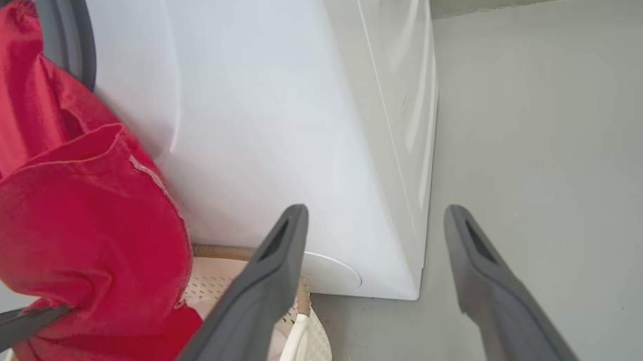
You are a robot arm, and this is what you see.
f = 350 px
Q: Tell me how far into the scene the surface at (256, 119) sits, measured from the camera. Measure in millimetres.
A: 211
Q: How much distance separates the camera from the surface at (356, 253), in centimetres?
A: 31.3
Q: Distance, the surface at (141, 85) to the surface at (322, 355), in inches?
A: 10.8
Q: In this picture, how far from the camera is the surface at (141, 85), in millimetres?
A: 240
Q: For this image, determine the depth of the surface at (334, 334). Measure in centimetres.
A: 40.7
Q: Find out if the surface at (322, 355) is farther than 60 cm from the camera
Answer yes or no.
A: No.
